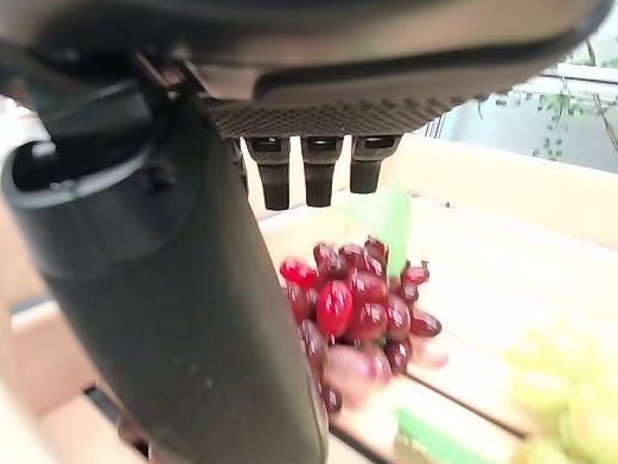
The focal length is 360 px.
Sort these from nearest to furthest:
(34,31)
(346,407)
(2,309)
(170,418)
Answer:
(34,31) < (170,418) < (2,309) < (346,407)

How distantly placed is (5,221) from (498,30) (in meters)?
0.176

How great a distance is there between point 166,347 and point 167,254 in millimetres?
19

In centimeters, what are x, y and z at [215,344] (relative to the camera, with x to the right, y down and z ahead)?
(-1.7, 2.1, 6.4)

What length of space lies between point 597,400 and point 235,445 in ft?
0.461

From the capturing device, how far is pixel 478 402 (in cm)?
21.4

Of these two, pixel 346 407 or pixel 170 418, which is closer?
pixel 170 418

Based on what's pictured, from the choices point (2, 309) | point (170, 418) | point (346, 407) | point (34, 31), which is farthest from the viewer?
point (346, 407)

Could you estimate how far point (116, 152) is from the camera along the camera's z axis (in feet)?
0.165

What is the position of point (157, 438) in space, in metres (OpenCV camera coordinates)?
(-0.032, 0.044, 0.074)

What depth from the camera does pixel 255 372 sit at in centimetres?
7.2

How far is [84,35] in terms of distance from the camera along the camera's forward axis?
0.043 meters

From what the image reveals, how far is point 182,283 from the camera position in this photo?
5.5cm

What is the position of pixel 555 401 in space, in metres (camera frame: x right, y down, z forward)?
(0.118, 0.081, 0.177)

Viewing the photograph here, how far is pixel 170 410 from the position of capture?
0.069 meters

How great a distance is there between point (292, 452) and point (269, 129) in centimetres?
8.0

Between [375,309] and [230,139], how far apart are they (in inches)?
5.66

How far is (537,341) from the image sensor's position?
0.209 metres

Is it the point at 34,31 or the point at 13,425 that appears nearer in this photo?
the point at 34,31

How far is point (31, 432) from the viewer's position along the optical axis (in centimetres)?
8.4

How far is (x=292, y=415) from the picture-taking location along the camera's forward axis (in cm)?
8.4

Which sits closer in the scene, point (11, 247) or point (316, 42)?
point (316, 42)

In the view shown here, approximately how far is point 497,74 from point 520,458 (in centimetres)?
16.4
